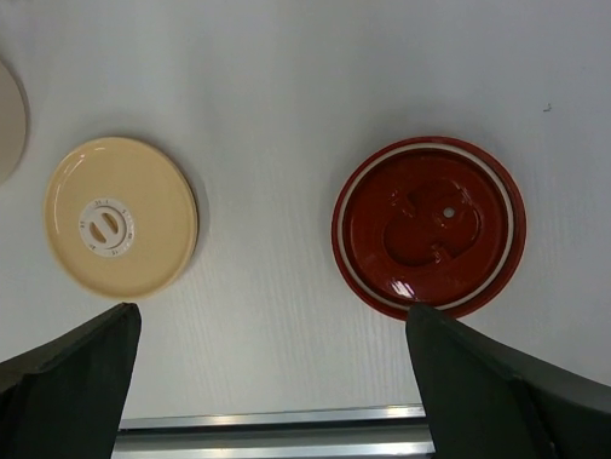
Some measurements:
(1) How far should the hand move laterally to line up with the red round lid? (in mm)
Solution: Just about 99 millimeters right.
(2) How far does the TCP still need to travel forward to reach the level of the red round lid? (in mm)
Solution: Approx. 129 millimeters.
